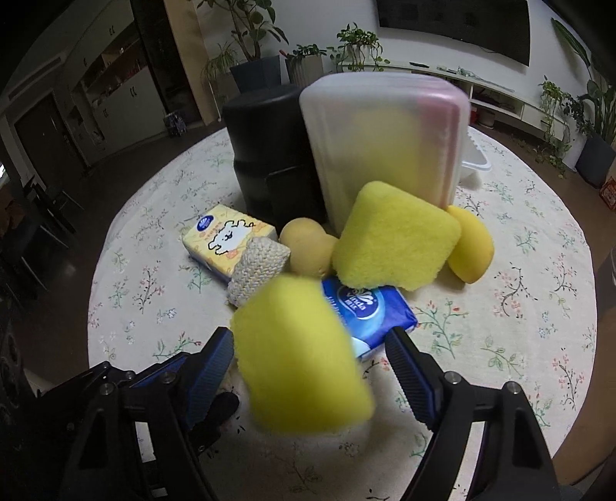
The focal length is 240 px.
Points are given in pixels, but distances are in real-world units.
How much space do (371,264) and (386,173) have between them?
0.194 ft

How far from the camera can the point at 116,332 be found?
0.556 ft

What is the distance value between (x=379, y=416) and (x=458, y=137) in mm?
166

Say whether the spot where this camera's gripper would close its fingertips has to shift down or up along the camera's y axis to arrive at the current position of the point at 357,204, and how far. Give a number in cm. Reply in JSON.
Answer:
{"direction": "up", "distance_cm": 7.0}

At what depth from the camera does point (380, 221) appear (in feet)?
0.36

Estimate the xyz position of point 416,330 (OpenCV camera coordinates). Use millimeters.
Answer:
(72, 41, 141)

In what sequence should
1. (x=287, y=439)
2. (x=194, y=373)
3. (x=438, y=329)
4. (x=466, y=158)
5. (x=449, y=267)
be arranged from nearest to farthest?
(x=194, y=373) < (x=287, y=439) < (x=438, y=329) < (x=449, y=267) < (x=466, y=158)

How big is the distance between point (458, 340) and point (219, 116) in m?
2.63

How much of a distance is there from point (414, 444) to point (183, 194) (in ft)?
1.17

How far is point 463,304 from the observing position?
0.14 m

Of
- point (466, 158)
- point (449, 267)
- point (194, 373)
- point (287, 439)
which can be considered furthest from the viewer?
point (466, 158)

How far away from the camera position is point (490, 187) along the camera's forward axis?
0.697ft

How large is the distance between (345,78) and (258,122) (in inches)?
2.66

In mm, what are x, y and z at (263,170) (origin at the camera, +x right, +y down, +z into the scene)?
(-34, -73, 165)

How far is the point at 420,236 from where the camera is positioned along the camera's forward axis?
114 mm

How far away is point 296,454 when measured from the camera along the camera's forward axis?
10.6 cm

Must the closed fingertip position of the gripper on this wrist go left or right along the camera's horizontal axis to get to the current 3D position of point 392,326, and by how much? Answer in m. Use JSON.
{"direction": "right", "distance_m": 0.045}

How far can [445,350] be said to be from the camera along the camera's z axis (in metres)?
0.13

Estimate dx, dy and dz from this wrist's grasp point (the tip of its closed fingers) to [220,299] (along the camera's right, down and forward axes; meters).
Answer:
(-0.070, -0.012, 0.048)

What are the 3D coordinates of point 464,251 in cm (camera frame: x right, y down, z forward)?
(10.2, -1.0, 13.0)

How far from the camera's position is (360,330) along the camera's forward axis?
12.0cm

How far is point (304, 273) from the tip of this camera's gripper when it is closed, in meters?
0.04

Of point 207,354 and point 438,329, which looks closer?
point 207,354

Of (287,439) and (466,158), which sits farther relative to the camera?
(466,158)

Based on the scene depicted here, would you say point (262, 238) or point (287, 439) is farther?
point (262, 238)

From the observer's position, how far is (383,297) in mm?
129

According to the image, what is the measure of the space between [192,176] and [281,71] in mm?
1992
